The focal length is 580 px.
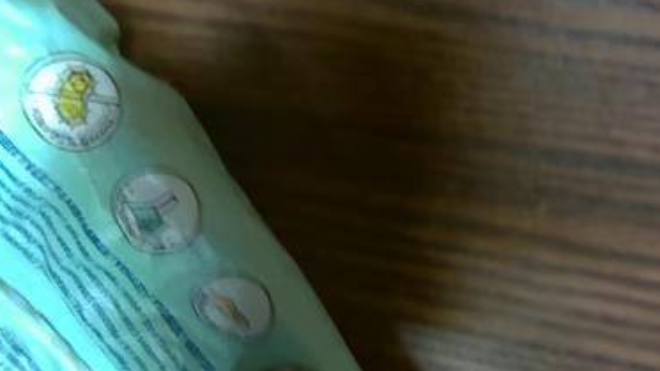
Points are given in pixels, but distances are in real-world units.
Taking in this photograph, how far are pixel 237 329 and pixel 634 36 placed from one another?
76 millimetres

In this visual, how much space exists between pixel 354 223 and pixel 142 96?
0.046 meters

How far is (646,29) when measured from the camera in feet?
0.305

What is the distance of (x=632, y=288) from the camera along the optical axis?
0.337ft

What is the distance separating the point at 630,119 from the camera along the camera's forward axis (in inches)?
3.79

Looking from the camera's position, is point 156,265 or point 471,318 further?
point 471,318

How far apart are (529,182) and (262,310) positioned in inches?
1.97

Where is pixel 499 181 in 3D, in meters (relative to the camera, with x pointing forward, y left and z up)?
(0.101, -0.029, 0.001)

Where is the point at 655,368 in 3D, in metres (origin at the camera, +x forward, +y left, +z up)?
(0.106, -0.058, -0.033)

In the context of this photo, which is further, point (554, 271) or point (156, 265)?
point (554, 271)

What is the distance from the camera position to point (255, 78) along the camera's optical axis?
0.103m

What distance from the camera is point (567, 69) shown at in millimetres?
96

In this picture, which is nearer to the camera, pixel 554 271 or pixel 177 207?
pixel 177 207

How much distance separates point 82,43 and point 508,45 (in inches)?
2.57

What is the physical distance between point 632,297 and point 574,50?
4.4 centimetres

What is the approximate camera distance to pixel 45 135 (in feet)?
0.247

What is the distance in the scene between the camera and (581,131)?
98 mm

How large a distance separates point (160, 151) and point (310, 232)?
0.038m

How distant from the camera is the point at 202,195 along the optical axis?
0.272ft

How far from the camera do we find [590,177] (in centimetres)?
9.9

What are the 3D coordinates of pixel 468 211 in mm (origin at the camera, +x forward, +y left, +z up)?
(103, -24, -5)
